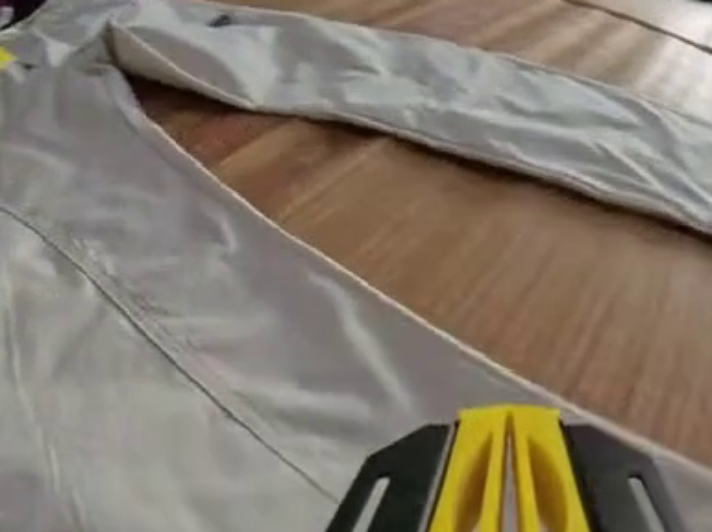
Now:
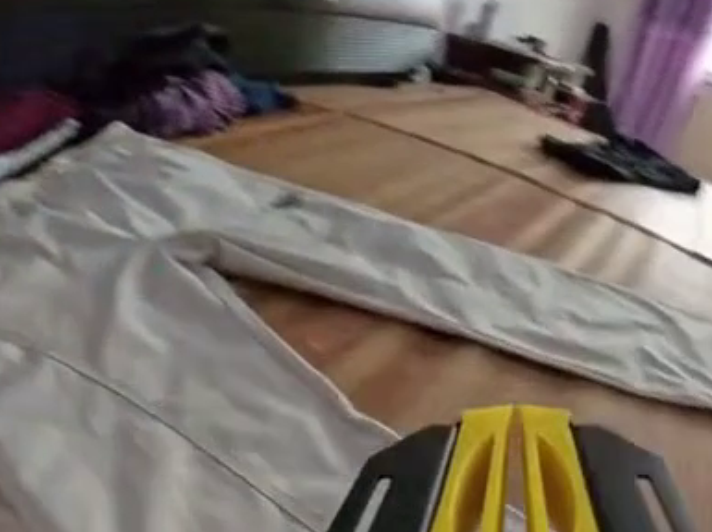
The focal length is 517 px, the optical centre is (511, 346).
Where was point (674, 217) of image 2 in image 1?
[688, 18]
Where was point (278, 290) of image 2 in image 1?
[177, 104]
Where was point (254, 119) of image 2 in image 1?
out of view
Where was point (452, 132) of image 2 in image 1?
out of view
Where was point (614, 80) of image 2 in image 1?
out of view
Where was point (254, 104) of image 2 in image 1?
out of view
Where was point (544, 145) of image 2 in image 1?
out of view
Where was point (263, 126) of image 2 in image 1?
out of view
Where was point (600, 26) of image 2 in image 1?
out of view
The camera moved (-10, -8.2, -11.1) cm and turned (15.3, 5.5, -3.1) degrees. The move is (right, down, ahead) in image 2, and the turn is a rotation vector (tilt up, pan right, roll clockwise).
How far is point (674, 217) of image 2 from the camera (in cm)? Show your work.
Match in image 1: (688, 18)
Lens distortion: too large to triangulate
Estimated depth ≈ 124.0 cm
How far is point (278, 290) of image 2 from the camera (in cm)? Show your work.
Match in image 1: (177, 104)
Lens distortion: too large to triangulate
Estimated depth ≈ 55.1 cm
